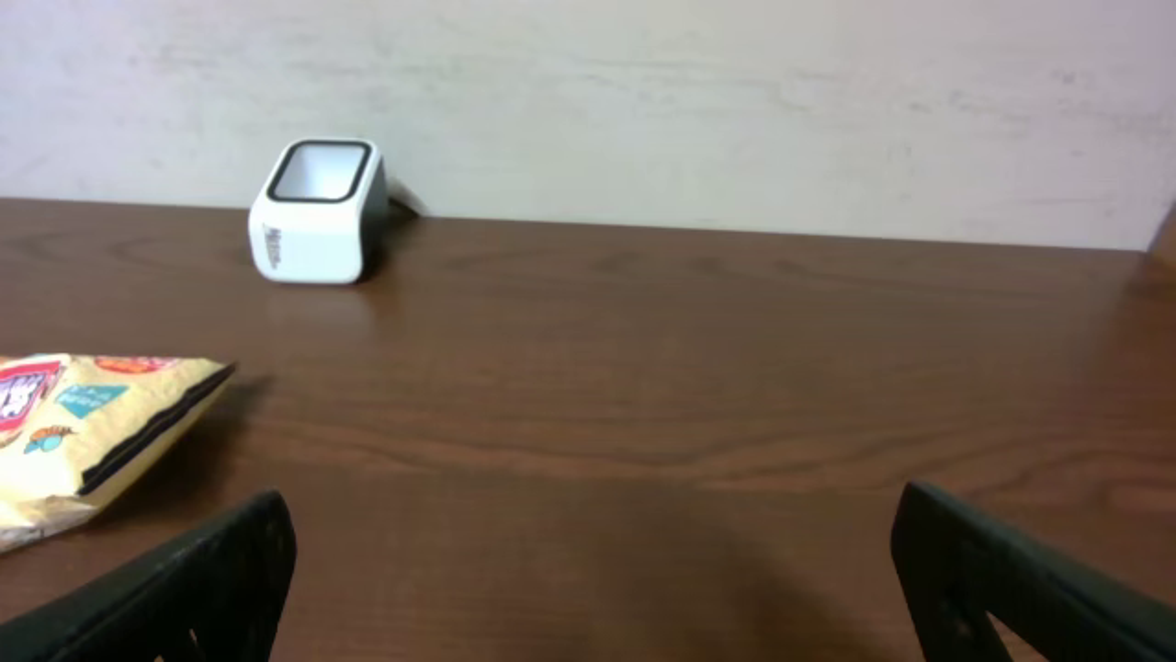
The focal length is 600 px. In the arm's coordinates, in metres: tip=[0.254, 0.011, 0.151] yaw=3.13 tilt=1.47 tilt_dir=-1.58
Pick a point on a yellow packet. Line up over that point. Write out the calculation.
Yellow packet: pixel (96, 410)
Going straight down, the gripper lands: below the image
Offset right in the image ≈ -0.216 m
Offset up in the image ≈ 0.141 m
Image right, in the arm's axes = (cos(yaw), sin(yaw)) = (cos(3.13), sin(3.13)) = (-1.000, 0.012)
Image up, in the arm's axes = (-sin(yaw), cos(yaw)) = (-0.012, -1.000)
Move = offset right · image right + offset up · image up = -0.216 · (-1.000, 0.012) + 0.141 · (-0.012, -1.000) = (0.214, -0.144) m
Goal = tip + move = (0.254, 0.011) + (0.214, -0.144) = (0.468, -0.133) m
Length of the move = √(0.214² + (-0.144)²) = 0.258 m
Lined up before moving (within 0.02 m)? 0.258 ≥ 0.02, so no
